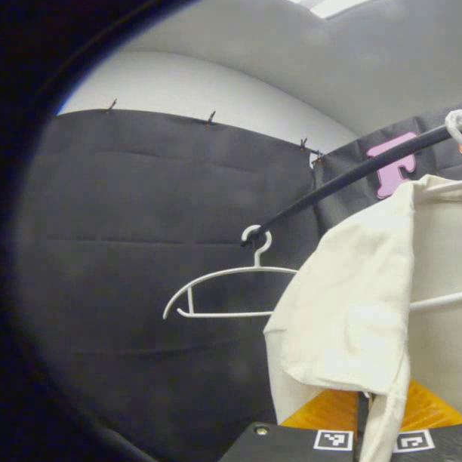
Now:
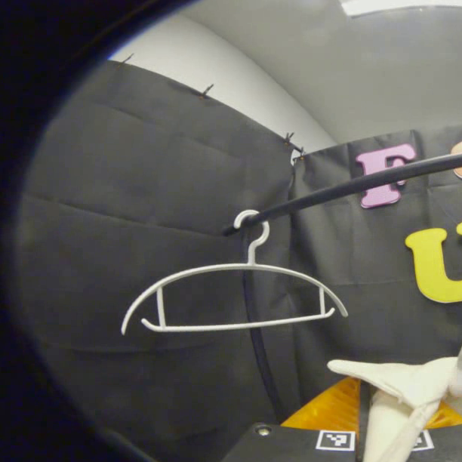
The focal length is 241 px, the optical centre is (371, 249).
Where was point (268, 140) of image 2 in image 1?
[283, 149]
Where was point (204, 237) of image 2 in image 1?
[237, 246]
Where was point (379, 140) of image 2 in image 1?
[385, 132]
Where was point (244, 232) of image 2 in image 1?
[252, 242]
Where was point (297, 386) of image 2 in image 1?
hidden
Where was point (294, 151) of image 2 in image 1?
[312, 154]
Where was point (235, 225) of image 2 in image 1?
[243, 238]
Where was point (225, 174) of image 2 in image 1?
[247, 189]
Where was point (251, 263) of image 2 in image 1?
[256, 266]
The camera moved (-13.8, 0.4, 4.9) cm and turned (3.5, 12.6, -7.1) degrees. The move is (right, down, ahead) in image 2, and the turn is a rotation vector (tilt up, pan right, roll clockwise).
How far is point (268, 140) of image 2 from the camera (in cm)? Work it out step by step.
In image 1: (283, 149)
Lens distortion: too large to triangulate
Depth ≈ 108.9 cm
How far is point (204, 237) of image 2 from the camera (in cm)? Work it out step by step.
In image 1: (237, 246)
Lens distortion: too large to triangulate
Depth ≈ 65.2 cm
